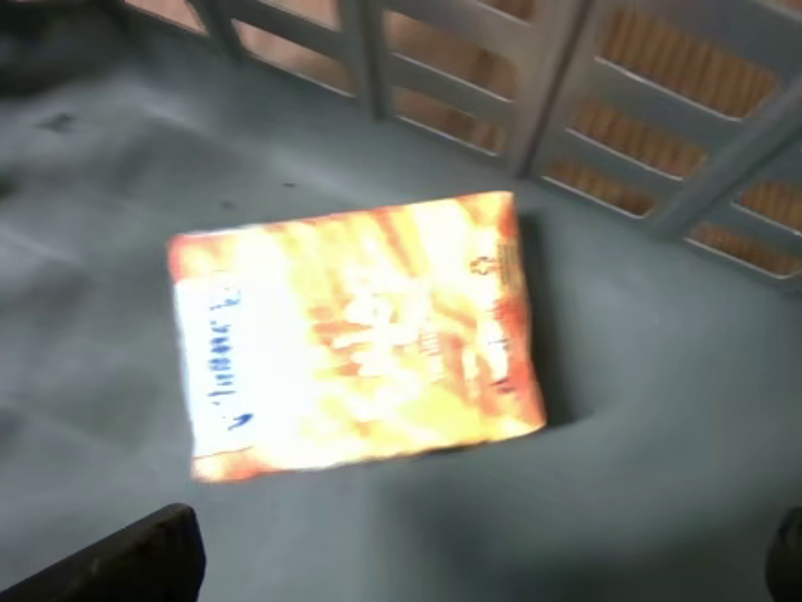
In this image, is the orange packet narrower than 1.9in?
No.
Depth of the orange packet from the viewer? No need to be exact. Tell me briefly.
From where the picture was taken, the orange packet is about 5in away.
